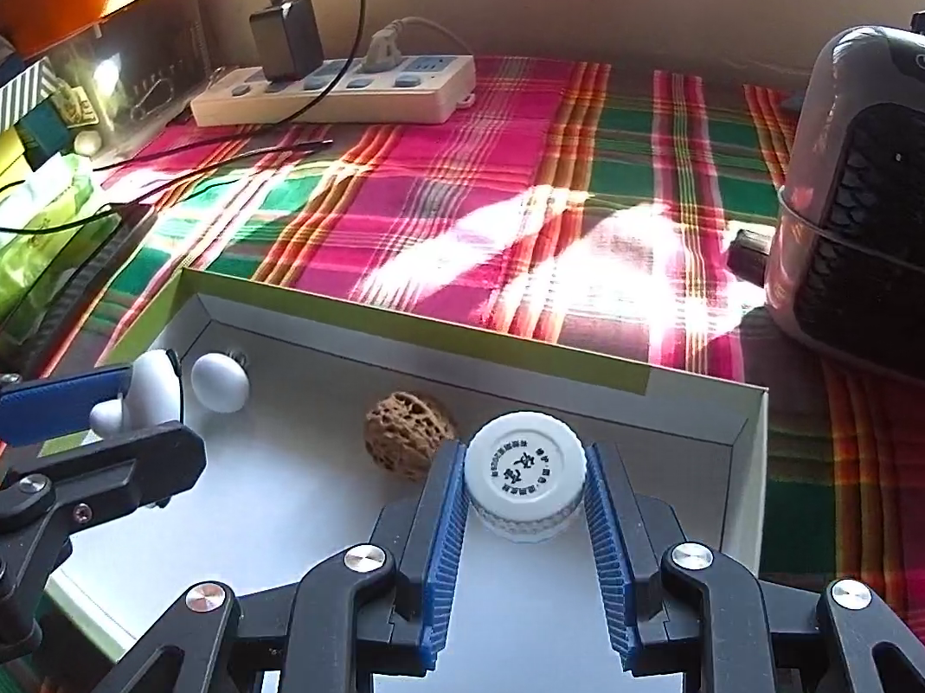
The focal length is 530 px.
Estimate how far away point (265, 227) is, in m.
0.28
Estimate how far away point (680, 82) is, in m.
0.39
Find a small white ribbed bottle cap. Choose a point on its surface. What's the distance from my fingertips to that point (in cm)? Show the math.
Where the fingertips would meet: pixel (525, 469), depth ≈ 12.9 cm
Small white ribbed bottle cap: pixel (525, 478), depth ≈ 10.9 cm
Ahead = object depth − fingertip depth = 10.9 − 12.9 = -2.0 cm
Right of the fingertips ≈ 0.0 cm
Down from the fingertips ≈ -0.4 cm
Distance = √(ahead² + right² + down²) = √((-2.0)² + 0.0² + (-0.4)²) = 2.0 cm
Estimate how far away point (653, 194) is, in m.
0.28
